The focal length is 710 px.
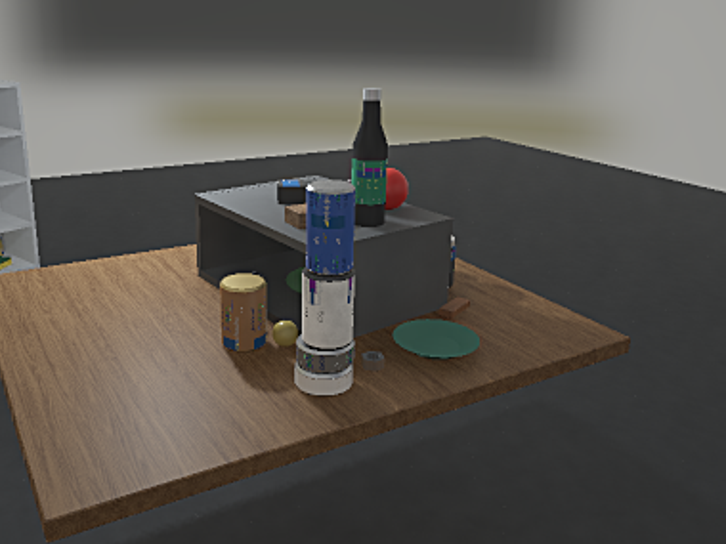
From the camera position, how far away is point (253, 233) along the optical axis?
1.489 metres

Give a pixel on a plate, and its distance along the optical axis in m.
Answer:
(436, 338), 1.211 m

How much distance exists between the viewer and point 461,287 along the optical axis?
144.6 centimetres

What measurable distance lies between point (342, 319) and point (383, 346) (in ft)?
0.672

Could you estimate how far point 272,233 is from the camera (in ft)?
3.922

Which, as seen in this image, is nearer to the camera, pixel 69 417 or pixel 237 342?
pixel 69 417

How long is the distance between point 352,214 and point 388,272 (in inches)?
10.84

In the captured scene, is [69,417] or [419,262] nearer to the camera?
[69,417]

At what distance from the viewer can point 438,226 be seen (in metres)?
1.268

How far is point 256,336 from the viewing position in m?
1.142

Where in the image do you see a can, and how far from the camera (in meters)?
(329,228), 0.947 meters

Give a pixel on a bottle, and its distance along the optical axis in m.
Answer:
(369,163), 1.180 m

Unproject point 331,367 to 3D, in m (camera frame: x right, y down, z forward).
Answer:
(-0.045, 0.134, 1.013)

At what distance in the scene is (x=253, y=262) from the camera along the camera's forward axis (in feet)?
4.885

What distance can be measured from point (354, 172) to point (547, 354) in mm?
436

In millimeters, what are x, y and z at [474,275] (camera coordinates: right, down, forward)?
(234, 7, 1510)

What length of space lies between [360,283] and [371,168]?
19.2cm

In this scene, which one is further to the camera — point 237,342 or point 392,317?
point 392,317

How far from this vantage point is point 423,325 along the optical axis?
1.235 m

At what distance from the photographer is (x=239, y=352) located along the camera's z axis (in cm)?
114.4
